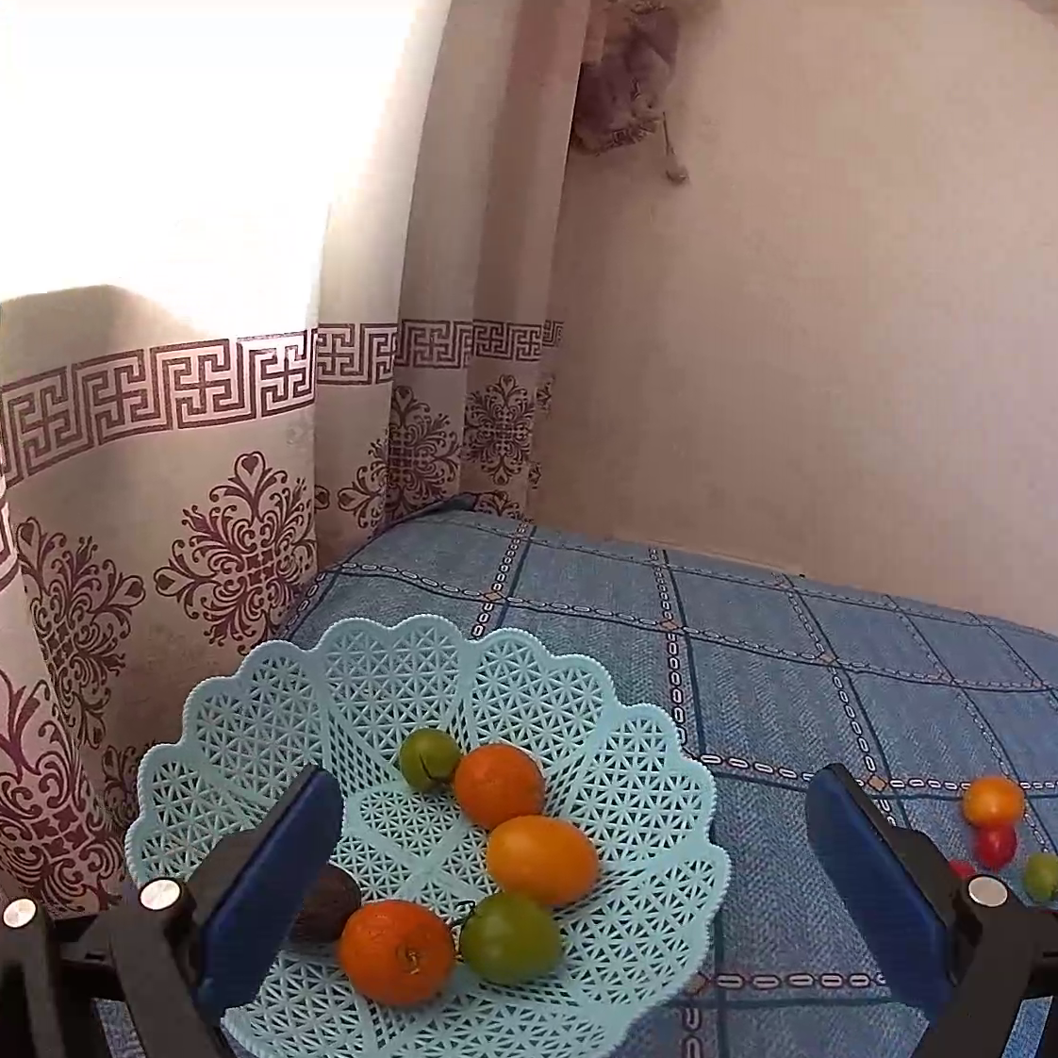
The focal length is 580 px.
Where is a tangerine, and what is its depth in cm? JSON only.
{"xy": [499, 785], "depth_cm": 22.8}
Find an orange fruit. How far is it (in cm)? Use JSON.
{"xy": [546, 862], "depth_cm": 19.9}
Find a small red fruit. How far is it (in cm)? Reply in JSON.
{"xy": [991, 845], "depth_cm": 24.1}
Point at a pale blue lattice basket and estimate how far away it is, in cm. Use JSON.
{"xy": [341, 704], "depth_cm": 25.7}
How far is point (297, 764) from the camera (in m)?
0.23
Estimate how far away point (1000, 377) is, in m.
0.90
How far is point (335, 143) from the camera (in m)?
0.27
